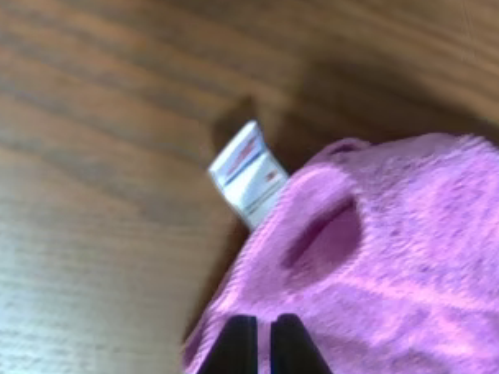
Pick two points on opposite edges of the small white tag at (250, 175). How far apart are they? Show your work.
True size ≈ 2.2 cm
Opposite edges: (227, 199), (272, 154)
Apparent size = √((272 - 227)² + (199 - 154)²) = 64 px
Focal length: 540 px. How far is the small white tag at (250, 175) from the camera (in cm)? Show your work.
Depth = focal length × true size / apparent size = 540 × 2.2 / 64 = 18.6 cm
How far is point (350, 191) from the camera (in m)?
0.177
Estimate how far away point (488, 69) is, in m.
0.211
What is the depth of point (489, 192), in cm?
19.2
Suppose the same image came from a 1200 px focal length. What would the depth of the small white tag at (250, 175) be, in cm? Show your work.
Depth = focal length × true size / apparent size = 1200 × 2.2 / 64 = 41.2 cm
